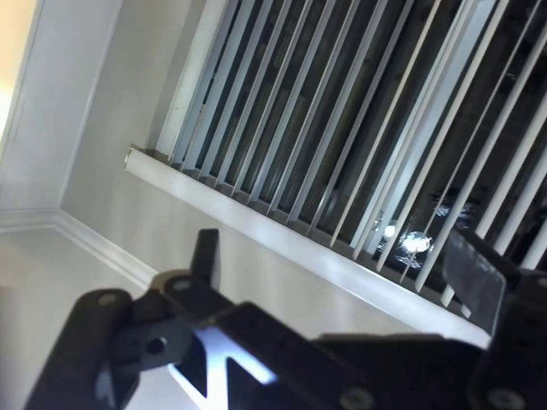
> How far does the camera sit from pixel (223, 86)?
It's roughly 1.62 meters from the lens.
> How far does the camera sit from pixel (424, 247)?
It's roughly 1.40 meters from the lens.
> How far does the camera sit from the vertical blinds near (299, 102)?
It's roughly 1.52 meters from the lens.
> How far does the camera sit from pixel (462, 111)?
It's roughly 1.34 meters from the lens.
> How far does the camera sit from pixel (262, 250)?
It's roughly 1.53 meters from the lens.
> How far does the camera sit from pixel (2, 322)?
It's roughly 1.18 meters from the lens.
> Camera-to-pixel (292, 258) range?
Estimated at 1.48 meters.
